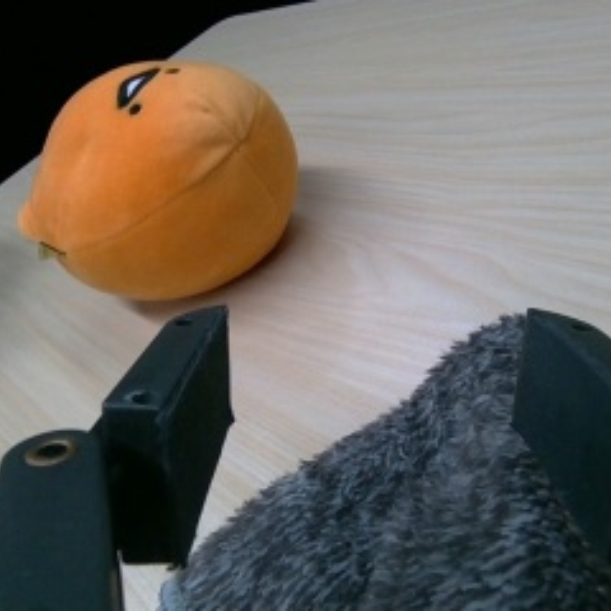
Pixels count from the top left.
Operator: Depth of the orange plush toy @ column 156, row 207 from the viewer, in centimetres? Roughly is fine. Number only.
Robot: 23
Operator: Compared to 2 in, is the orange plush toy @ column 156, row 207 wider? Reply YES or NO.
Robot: YES
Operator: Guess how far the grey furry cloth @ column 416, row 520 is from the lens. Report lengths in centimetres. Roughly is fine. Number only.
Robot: 12
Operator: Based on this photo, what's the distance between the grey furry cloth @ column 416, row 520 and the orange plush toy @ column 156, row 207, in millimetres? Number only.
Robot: 167
